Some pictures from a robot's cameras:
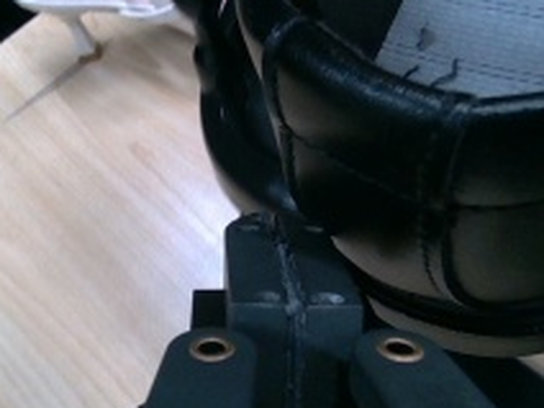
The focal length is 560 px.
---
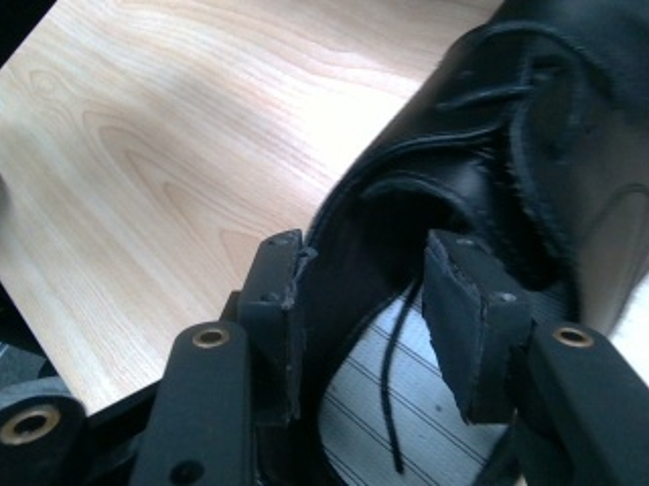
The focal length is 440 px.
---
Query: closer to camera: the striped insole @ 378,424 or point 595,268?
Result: point 595,268
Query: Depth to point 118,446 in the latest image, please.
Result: about 0.065 m
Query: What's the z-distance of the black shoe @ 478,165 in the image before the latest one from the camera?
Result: about 0.067 m
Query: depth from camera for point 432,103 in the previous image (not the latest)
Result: about 0.066 m
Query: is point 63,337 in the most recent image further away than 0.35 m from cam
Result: nope
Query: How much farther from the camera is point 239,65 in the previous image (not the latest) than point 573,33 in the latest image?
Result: 0.077 m
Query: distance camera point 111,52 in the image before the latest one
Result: about 0.382 m
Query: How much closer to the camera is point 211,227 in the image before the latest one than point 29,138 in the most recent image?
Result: 0.056 m
